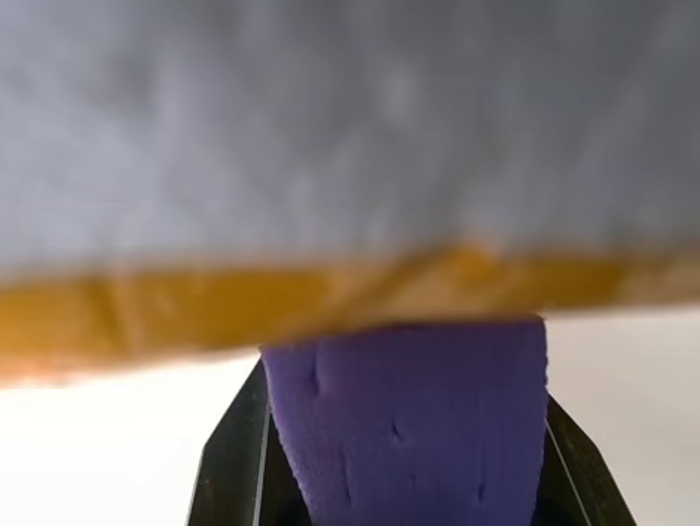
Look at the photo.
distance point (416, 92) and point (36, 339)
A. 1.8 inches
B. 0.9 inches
A
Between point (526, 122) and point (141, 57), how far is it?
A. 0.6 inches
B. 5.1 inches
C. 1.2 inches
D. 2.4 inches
C
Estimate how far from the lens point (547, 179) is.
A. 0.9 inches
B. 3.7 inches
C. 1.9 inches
C
